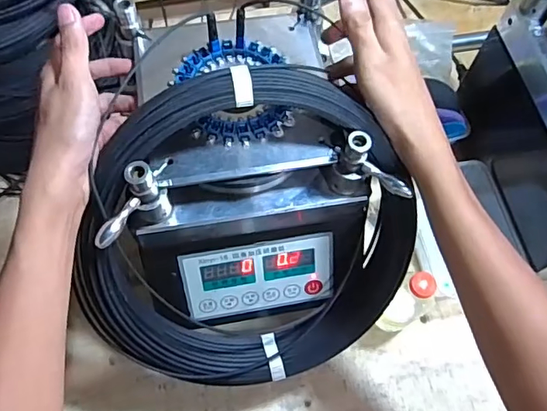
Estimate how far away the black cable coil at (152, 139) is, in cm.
44.6
